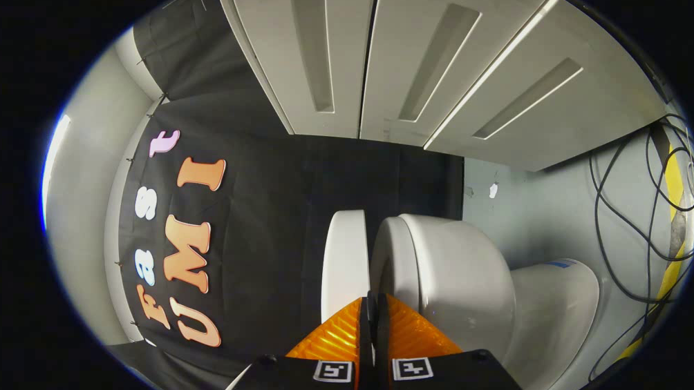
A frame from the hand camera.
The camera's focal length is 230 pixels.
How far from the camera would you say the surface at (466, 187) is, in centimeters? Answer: 79.8 cm.
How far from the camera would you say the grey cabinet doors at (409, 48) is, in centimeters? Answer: 15.6 cm, roughly.
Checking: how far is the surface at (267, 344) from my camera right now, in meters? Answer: It's roughly 0.775 m from the lens.
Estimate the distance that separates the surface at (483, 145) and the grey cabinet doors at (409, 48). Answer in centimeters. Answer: Close to 22.5 cm.
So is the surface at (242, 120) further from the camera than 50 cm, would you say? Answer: Yes
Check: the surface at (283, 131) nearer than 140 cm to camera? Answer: Yes
